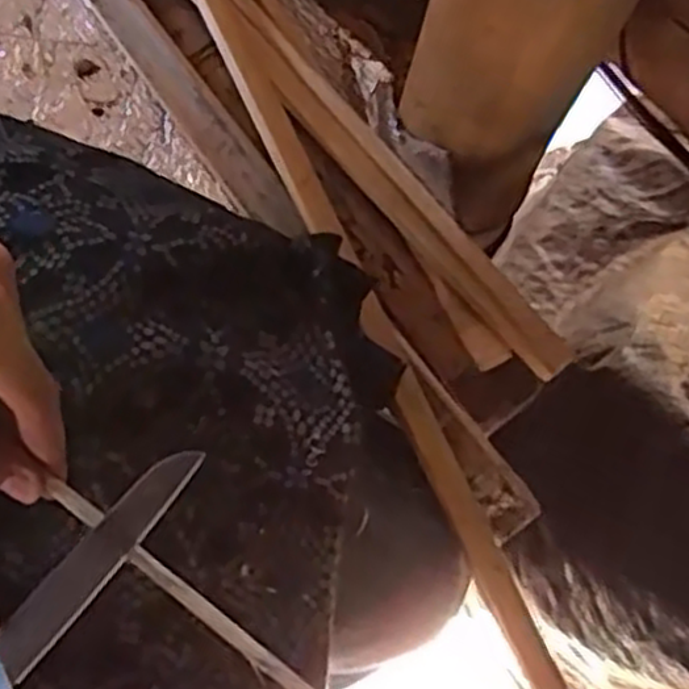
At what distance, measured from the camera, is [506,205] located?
1.687ft

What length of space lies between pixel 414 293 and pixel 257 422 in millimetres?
153

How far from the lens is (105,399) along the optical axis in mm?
325

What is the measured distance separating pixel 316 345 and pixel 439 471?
9.8 centimetres

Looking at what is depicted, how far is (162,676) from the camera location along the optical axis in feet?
1.123

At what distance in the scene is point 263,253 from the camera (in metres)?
0.365

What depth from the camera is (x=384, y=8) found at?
1.850 ft

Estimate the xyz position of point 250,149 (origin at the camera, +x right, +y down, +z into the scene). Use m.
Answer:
(-0.051, -0.106, 0.470)

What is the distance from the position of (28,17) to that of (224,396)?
0.302 meters

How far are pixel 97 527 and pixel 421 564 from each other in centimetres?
15.0

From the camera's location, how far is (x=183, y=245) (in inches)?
13.76

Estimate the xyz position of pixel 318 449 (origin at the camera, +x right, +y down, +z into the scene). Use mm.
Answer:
(-11, 37, 346)

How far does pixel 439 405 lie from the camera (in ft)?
1.453

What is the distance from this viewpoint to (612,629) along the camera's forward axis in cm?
44.0

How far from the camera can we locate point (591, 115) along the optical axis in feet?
3.351

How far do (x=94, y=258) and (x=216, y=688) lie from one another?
0.549 ft

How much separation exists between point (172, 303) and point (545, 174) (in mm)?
770

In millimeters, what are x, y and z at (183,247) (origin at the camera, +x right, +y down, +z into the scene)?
(-65, -39, 349)
